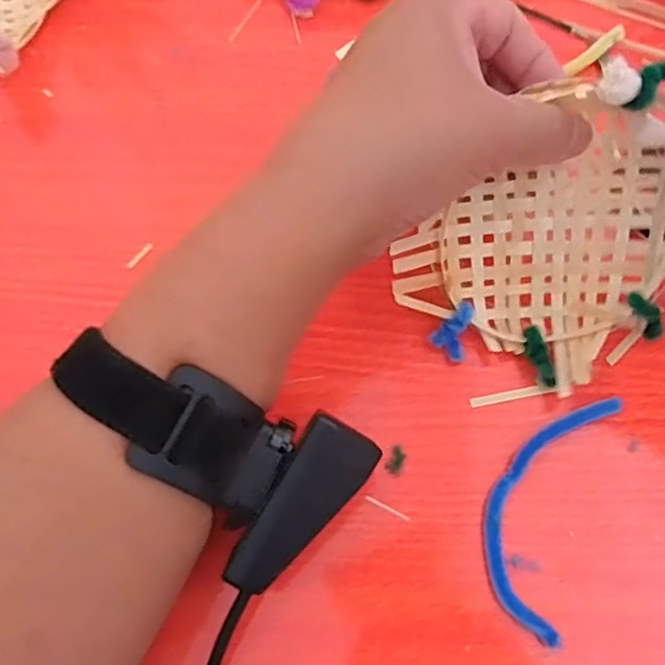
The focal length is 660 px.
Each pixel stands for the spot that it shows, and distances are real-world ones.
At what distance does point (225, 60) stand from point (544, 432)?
0.242 metres

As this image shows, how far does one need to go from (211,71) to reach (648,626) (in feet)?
1.080

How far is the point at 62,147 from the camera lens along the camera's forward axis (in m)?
0.341

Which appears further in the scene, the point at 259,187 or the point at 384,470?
the point at 384,470

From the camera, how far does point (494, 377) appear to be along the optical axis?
292 mm

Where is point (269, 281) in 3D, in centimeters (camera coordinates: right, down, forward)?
(-1.9, -1.5, 20.9)

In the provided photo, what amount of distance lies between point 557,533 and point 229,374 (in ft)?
0.511

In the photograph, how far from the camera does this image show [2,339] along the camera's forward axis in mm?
307

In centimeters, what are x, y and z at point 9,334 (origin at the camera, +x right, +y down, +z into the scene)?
(-14.3, 0.2, 30.7)

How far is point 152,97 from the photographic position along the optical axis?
13.71 inches

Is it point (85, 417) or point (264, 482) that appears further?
point (264, 482)

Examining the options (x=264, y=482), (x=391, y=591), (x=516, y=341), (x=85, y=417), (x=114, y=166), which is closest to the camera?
(x=85, y=417)

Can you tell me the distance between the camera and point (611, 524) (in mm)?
265

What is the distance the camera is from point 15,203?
1.081ft

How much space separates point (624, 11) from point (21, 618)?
0.388 meters

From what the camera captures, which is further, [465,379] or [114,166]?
[114,166]

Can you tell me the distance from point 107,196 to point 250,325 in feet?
0.514

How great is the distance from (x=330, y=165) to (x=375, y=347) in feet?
0.355

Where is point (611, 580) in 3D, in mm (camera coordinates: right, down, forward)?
(117, 103, 258)

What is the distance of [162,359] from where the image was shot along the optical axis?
8.00 inches

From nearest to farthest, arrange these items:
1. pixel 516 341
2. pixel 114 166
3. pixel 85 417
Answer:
pixel 85 417 < pixel 516 341 < pixel 114 166

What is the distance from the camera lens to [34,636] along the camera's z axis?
0.183 meters

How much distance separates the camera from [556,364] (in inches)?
11.09
